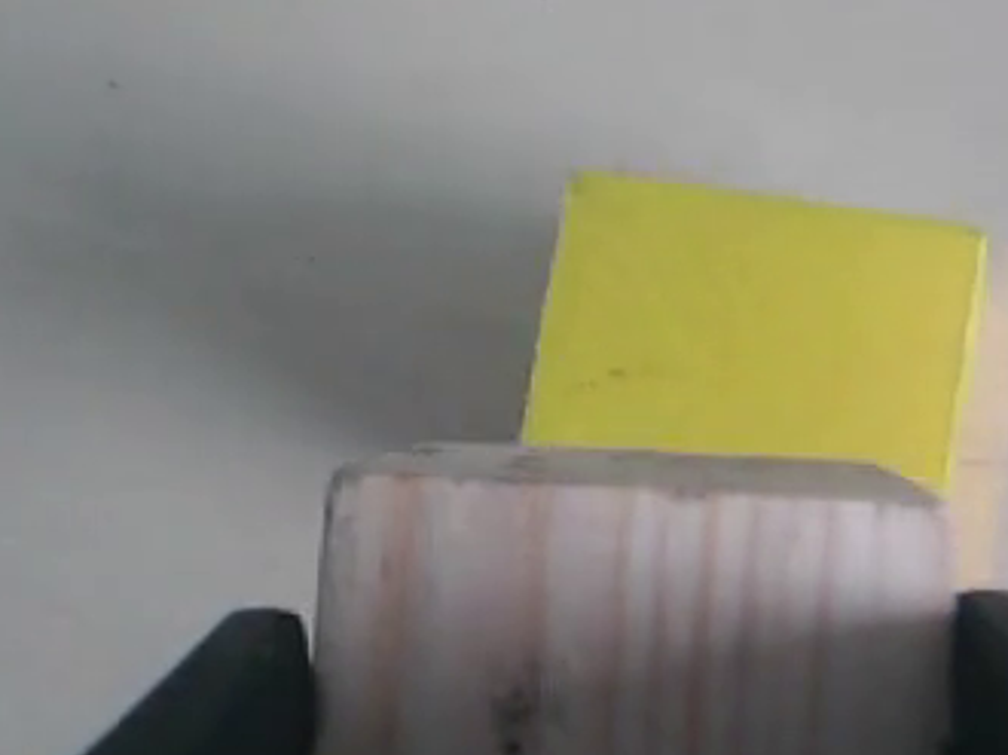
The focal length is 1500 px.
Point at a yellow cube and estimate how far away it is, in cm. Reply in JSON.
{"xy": [719, 322], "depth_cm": 20.8}
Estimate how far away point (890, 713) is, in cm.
10.8
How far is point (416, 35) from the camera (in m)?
0.38
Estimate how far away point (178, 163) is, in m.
0.40
